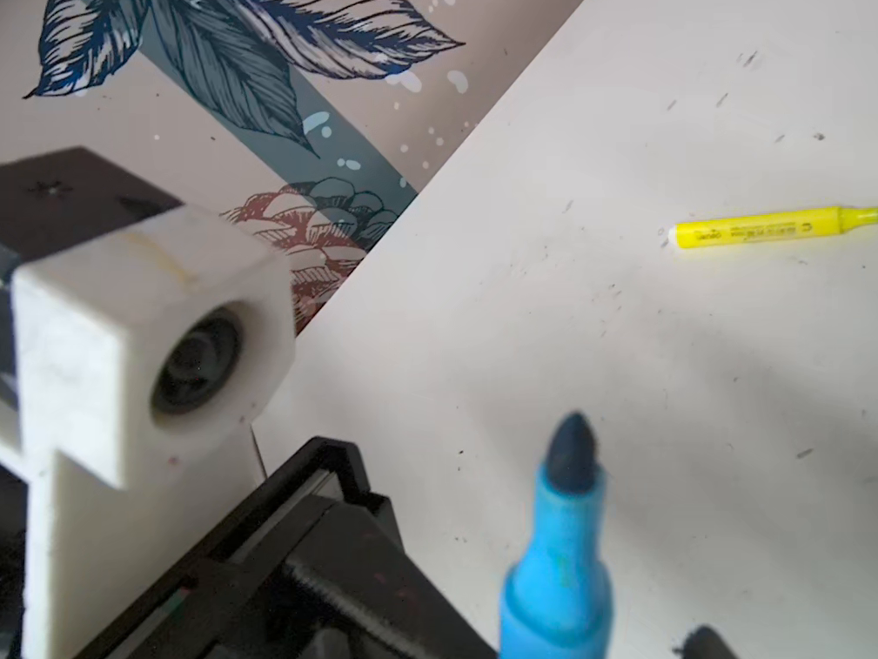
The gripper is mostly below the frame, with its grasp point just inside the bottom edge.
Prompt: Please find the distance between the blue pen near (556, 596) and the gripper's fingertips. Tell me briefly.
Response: 1.3 inches.

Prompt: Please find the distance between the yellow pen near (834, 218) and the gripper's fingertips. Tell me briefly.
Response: 12.0 inches.

